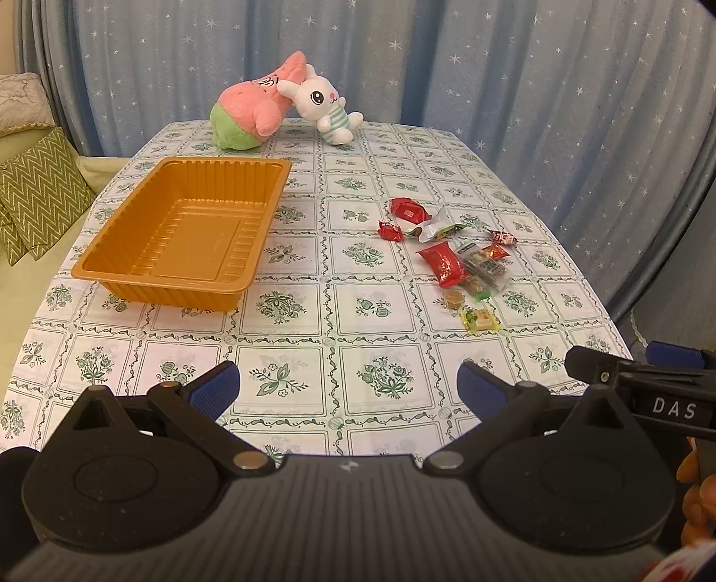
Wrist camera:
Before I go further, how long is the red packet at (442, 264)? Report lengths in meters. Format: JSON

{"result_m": 0.058}

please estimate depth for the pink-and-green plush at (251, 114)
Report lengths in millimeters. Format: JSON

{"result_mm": 537}

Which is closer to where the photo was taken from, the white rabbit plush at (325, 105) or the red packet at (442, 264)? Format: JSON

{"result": "red packet"}

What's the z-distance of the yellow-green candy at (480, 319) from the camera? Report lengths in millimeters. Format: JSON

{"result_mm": 357}

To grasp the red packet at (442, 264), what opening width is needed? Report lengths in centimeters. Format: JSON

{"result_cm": 3.5}

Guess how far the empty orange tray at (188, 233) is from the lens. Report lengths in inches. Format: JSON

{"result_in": 16.5}

